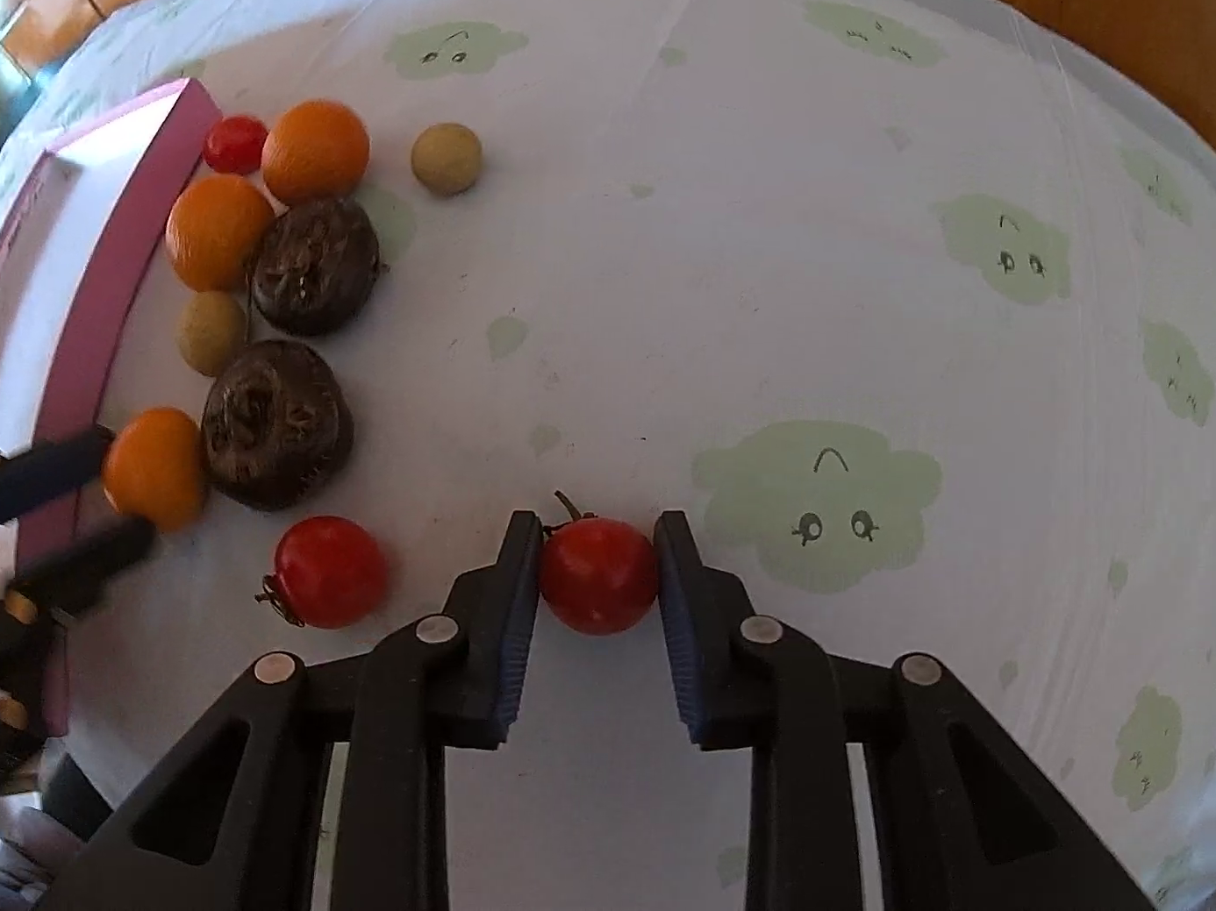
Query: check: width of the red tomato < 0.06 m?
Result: Yes
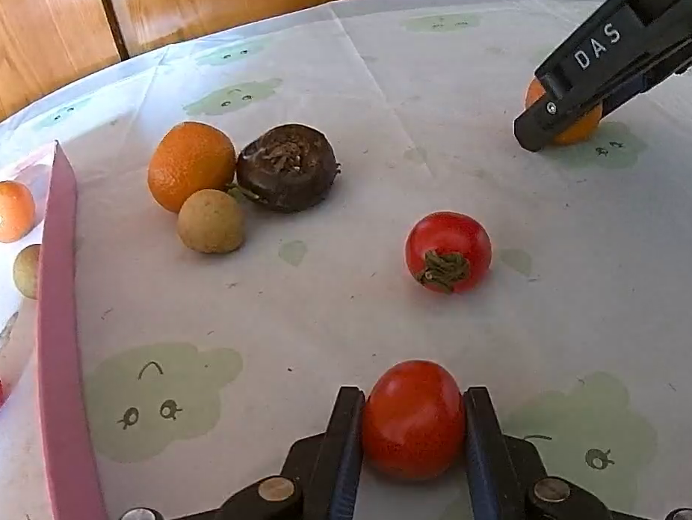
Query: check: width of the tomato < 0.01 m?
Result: No
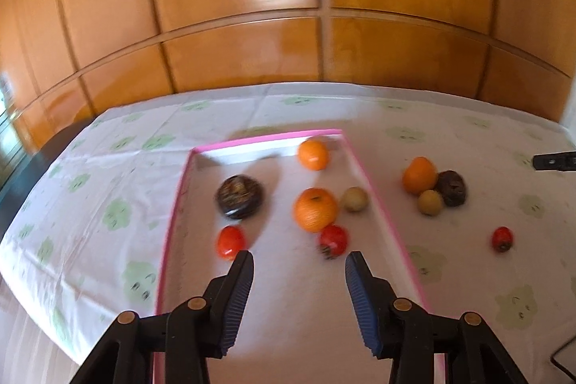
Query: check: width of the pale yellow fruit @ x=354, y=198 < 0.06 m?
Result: Yes
